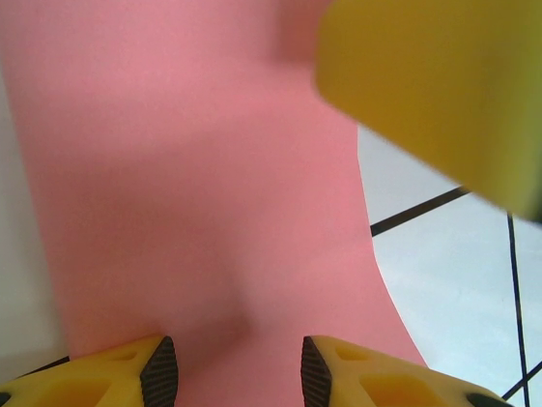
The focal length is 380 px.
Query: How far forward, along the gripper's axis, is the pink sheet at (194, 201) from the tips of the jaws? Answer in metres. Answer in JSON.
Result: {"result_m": 0.016}
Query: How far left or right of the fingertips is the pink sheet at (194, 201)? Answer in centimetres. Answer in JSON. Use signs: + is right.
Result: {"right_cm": -1.0}
